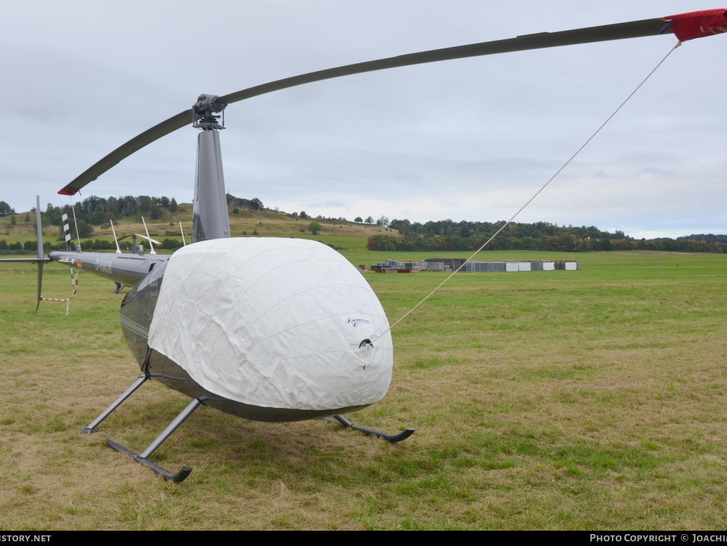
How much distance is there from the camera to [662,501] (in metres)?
4.94

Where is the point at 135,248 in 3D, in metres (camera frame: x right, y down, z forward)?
(-4.41, -0.48, 10.81)

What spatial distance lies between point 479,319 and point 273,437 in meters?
11.4

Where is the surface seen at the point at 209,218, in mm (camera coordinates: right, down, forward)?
(-2034, -715, 7368)

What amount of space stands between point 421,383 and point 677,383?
14.1 ft

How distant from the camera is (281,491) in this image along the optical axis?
5.33 meters

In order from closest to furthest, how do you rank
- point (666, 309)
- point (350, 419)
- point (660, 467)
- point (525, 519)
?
1. point (525, 519)
2. point (660, 467)
3. point (350, 419)
4. point (666, 309)

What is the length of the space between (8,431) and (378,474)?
16.5 feet

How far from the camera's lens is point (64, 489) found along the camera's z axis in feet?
17.8

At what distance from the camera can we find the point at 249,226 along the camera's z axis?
1408 centimetres

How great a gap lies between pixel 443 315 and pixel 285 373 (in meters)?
13.5

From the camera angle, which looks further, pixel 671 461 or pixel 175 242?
pixel 175 242

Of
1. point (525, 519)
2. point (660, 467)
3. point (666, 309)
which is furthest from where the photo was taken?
point (666, 309)

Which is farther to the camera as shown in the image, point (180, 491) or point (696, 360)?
point (696, 360)

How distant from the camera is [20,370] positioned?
35.1ft

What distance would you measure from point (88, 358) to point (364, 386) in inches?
357

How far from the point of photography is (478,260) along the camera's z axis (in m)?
67.8

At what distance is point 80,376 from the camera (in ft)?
34.0

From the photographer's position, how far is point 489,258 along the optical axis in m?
73.7

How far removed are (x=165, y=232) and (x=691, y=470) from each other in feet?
43.0

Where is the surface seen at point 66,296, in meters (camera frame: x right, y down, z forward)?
(-13.32, 1.06, 25.14)

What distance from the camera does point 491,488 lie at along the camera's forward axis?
5354 mm

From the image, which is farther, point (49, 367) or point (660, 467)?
point (49, 367)
